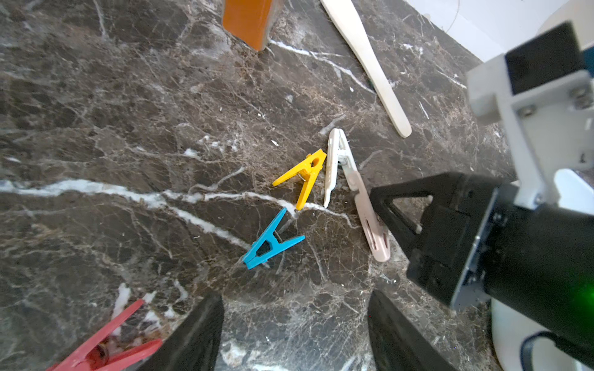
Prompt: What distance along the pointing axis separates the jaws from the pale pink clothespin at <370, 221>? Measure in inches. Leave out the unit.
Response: 3.9

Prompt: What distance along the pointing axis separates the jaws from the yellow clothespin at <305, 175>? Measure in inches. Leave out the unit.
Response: 4.2

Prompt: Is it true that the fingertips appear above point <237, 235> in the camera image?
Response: no

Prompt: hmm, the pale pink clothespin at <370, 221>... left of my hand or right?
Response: right

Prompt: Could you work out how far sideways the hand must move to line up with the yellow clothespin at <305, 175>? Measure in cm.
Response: 1.0 right

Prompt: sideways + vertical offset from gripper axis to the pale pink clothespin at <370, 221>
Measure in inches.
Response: 2.8 right, 1.2 down

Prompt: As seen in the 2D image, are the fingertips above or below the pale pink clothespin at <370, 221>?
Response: below

